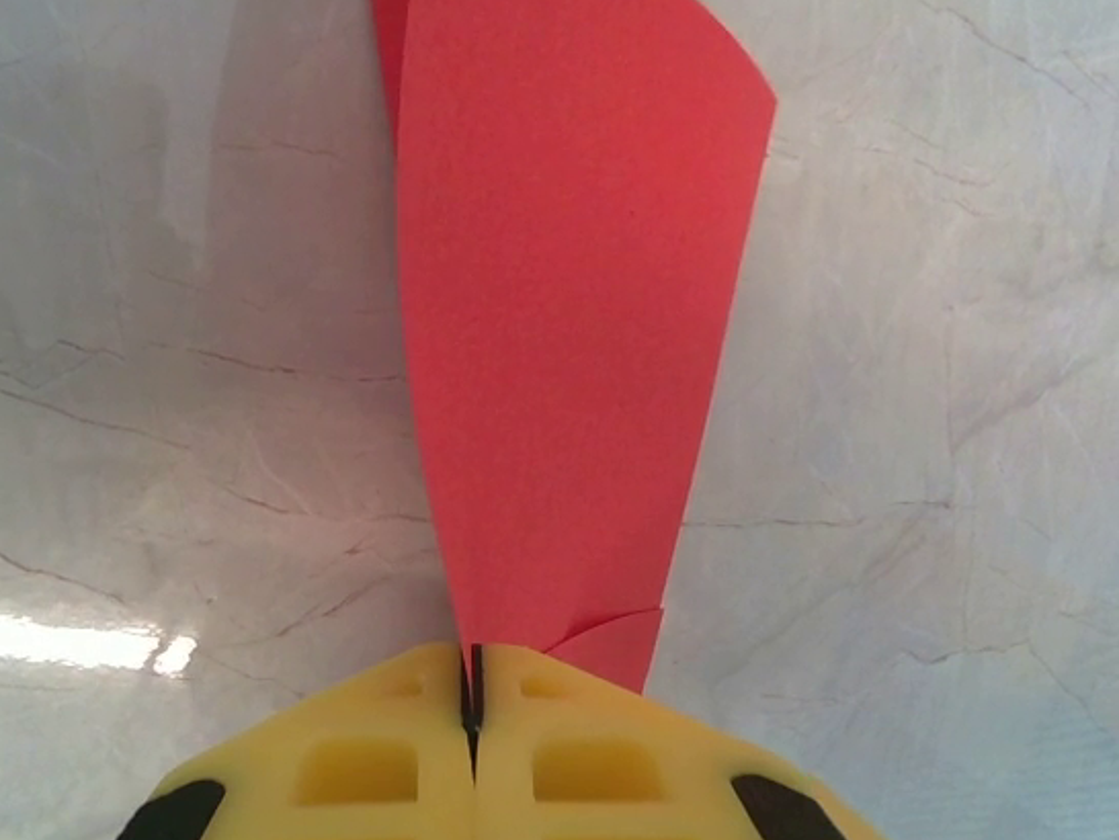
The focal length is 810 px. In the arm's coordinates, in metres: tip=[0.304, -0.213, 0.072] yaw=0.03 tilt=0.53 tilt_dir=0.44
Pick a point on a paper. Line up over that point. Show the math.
Paper: at (583, 117)
Spot straight below the gripper: (322, 521)
Offset right in the picture ≈ 0.048 m
Offset up in the picture ≈ 0.067 m
Picture right, in the arm's axes = (cos(yaw), sin(yaw)) = (cos(0.03), sin(0.03)) = (1.000, 0.030)
Picture up, in the arm's axes = (-sin(yaw), cos(yaw)) = (-0.030, 1.000)
Move = offset right · picture right + offset up · picture up = 0.048 · (1.000, 0.030) + 0.067 · (-0.030, 1.000) = (0.046, 0.068) m
New position = tip + move = (0.304, -0.213) + (0.046, 0.068) = (0.350, -0.145) m
Distance to move = √(0.046² + 0.068²) = 0.082 m
Lined up already (within 0.02 m)? 0.082 ≥ 0.02, so no
